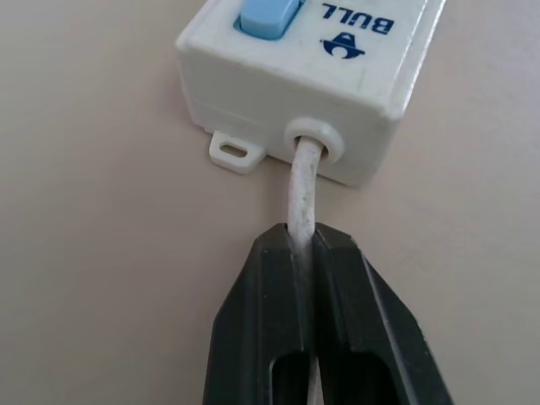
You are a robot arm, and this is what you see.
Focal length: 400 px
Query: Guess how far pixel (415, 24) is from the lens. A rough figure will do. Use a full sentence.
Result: Looking through the camera, pixel (415, 24) is about 0.10 m away.
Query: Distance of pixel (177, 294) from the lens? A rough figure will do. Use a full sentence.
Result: Pixel (177, 294) is at a depth of 0.10 m.
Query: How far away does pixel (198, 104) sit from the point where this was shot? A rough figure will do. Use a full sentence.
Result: The picture puts pixel (198, 104) at a depth of 0.11 m.
